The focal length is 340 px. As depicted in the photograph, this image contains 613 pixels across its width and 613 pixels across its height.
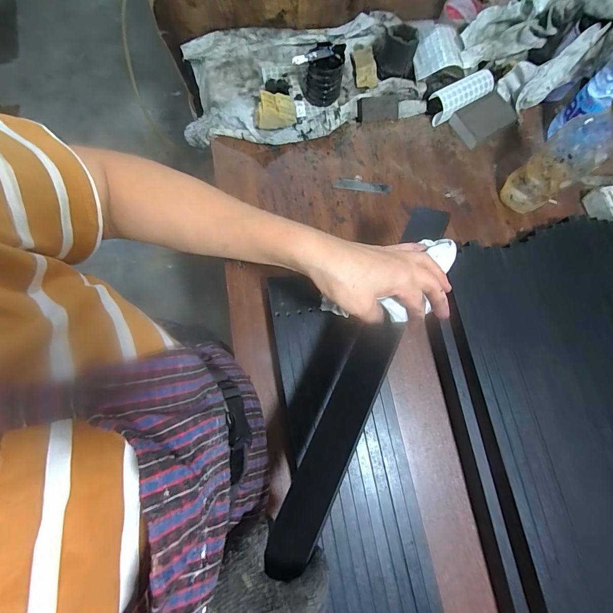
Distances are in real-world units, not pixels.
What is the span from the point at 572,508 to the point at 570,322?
0.240 meters

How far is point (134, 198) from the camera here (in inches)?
11.18

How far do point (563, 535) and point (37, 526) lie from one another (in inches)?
21.19

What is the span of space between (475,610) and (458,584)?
33 millimetres

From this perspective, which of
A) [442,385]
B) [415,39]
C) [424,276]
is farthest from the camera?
[415,39]

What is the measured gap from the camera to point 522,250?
0.499 meters

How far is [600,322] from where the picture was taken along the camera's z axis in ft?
1.549

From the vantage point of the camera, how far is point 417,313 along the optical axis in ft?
1.083

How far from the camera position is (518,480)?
42.4cm

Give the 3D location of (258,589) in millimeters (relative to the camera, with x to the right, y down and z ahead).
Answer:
(-38, 222, 264)

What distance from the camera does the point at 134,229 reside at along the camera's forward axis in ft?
1.008

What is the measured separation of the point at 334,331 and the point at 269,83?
49.0 cm

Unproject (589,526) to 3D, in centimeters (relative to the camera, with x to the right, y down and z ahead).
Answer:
(34.8, 26.9, 41.2)

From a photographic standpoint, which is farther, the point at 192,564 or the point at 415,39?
the point at 415,39

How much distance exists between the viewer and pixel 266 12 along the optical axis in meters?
0.618

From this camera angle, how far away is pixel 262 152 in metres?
0.575

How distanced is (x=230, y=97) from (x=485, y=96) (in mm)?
455

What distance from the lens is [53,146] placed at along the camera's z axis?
25.9 centimetres

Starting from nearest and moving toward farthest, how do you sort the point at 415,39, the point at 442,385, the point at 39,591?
1. the point at 39,591
2. the point at 442,385
3. the point at 415,39

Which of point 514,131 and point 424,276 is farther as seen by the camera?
point 514,131

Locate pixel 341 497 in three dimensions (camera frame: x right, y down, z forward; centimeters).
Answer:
(4.3, 23.5, 41.2)

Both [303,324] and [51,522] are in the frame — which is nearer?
[51,522]

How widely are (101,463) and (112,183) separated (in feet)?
0.710
